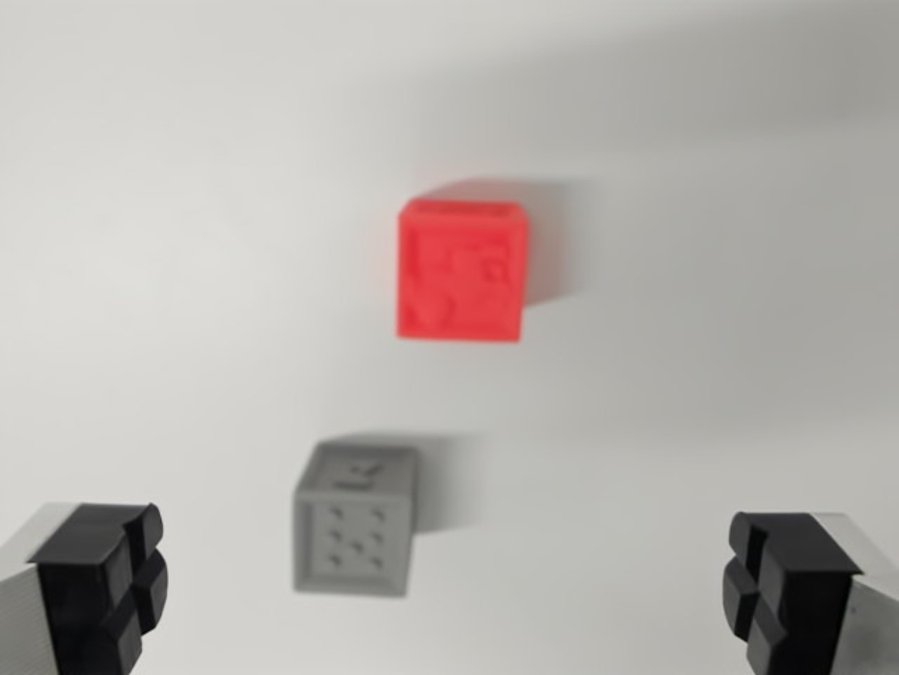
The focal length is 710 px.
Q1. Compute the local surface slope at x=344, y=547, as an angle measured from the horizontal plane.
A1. 1°

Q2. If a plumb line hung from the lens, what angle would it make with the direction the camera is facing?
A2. 17°

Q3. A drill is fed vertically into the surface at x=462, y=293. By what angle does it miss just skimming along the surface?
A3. 86°

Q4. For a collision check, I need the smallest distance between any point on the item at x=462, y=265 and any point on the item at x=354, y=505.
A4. 7.6 centimeters

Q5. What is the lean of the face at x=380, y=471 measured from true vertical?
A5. 3°

